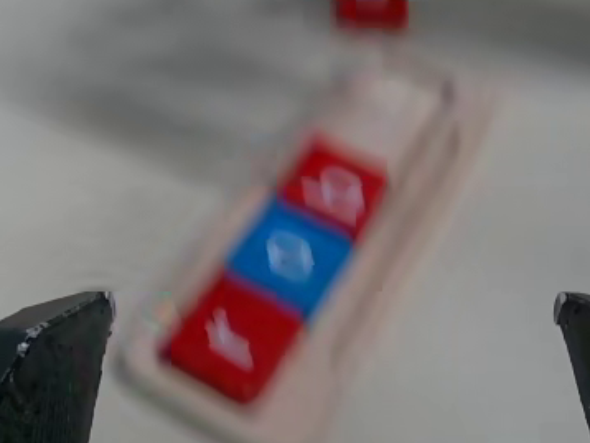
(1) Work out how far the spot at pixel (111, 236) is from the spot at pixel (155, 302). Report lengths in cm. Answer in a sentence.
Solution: The estimated distance from the spot at pixel (155, 302) to the spot at pixel (111, 236) is 2.8 centimeters.
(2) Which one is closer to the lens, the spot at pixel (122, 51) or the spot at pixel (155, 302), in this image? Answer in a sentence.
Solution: Checking the spot at pixel (122, 51) against the spot at pixel (155, 302), the one with less depth is the spot at pixel (155, 302).
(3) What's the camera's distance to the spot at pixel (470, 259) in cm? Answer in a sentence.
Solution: From the look of it, the spot at pixel (470, 259) is 21.8 centimeters from the camera.
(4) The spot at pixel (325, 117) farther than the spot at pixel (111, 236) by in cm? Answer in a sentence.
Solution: The extra depth of the spot at pixel (325, 117) over the spot at pixel (111, 236) is 4.1 centimeters.
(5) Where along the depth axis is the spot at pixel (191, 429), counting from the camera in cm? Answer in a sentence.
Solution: The camera sees the spot at pixel (191, 429) at a depth of 16.9 centimeters.
